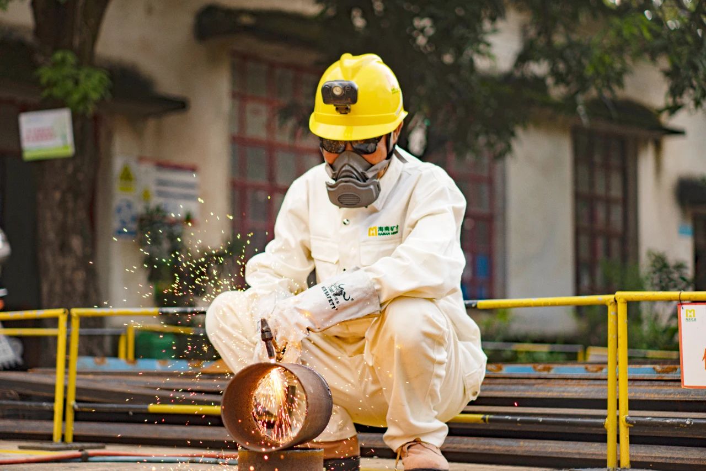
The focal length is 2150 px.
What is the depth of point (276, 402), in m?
7.172
